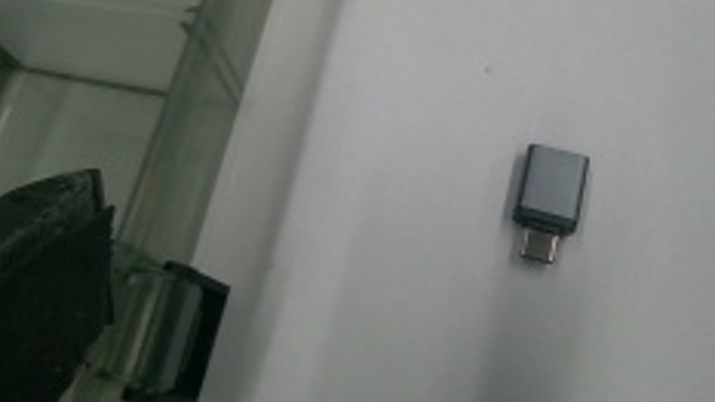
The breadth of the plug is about 0.5 inches.
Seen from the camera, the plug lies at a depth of 6.0 inches.
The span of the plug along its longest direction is 1.0 inches.
